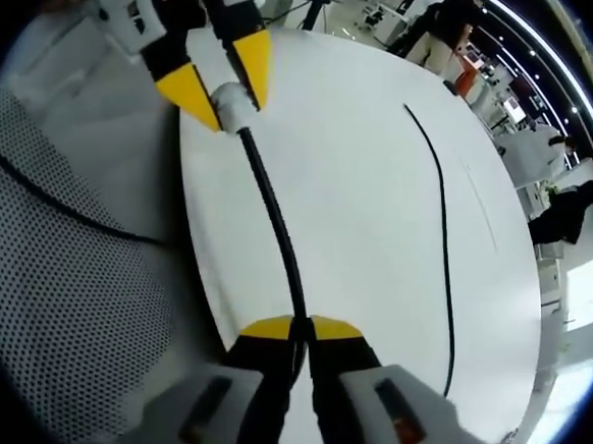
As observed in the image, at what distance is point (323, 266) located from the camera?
0.692 ft

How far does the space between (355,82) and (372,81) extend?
6.7 cm

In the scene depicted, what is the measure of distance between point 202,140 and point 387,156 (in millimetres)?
262

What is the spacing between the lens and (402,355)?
0.651 ft

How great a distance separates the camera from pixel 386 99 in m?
0.374

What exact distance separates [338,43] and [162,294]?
66.8cm

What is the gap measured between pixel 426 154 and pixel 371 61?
329 mm

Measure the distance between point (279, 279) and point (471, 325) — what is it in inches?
13.47

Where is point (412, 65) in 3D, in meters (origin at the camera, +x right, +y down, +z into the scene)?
(0.439, -0.609, 0.578)

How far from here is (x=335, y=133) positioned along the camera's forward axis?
28.1cm

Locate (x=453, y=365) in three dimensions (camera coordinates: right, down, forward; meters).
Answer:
(0.244, 0.226, 0.211)

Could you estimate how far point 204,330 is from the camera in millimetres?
163

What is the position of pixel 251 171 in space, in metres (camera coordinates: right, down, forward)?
(-0.049, -0.054, 0.223)

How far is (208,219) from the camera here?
0.193m

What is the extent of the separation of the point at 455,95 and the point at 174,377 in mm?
1220

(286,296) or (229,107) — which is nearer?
(229,107)

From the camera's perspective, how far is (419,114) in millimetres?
402

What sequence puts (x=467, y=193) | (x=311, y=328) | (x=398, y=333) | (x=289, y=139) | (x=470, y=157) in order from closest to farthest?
1. (x=311, y=328)
2. (x=398, y=333)
3. (x=289, y=139)
4. (x=467, y=193)
5. (x=470, y=157)

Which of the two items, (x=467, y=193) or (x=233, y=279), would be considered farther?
(x=467, y=193)

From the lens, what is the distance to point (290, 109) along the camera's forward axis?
275mm

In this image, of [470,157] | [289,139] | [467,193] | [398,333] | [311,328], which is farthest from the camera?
[470,157]

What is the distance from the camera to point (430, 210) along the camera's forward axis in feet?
0.956

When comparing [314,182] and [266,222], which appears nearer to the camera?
[266,222]
